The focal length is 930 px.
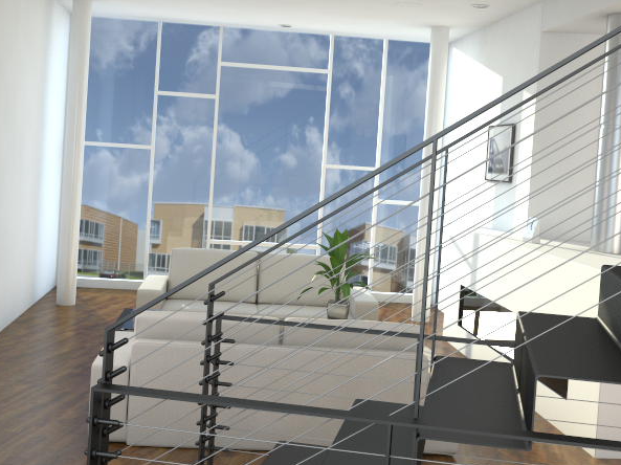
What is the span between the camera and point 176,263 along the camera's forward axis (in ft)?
21.8

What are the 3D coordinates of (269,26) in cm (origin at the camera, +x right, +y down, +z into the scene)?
(-36, -181, 807)

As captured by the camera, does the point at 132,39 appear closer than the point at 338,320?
No

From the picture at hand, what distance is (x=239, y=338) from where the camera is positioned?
160 inches

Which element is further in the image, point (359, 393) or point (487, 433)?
point (359, 393)

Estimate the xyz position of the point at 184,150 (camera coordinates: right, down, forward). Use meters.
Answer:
(-1.13, -0.74, 8.34)

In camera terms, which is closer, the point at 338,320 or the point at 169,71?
the point at 338,320

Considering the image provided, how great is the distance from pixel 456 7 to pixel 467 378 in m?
4.38

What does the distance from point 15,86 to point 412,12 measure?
2883 mm

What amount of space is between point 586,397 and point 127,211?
16.5ft

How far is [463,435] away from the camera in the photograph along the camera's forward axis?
2.12 m

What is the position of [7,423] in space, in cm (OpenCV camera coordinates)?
(-135, 85, 418)

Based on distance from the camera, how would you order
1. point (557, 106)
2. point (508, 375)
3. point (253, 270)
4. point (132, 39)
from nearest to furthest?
point (508, 375) < point (557, 106) < point (253, 270) < point (132, 39)

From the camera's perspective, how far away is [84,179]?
8260 mm

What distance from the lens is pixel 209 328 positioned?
10.1 feet

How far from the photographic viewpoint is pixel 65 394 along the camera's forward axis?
4726 mm

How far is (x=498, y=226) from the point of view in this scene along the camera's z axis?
675cm

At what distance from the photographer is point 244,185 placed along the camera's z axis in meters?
8.42

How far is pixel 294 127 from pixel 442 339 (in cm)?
557

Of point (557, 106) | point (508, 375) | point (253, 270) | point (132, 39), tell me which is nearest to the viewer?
point (508, 375)

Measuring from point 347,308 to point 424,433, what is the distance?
327cm

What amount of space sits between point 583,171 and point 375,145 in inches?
108

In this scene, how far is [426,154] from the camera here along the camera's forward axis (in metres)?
7.52
